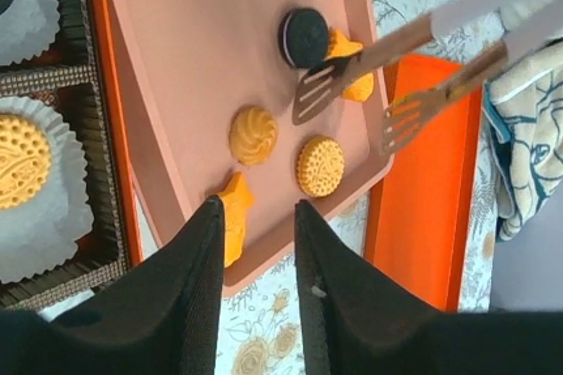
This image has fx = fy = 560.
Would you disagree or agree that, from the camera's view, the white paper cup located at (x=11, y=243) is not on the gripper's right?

agree

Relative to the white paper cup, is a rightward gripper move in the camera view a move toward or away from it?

away from

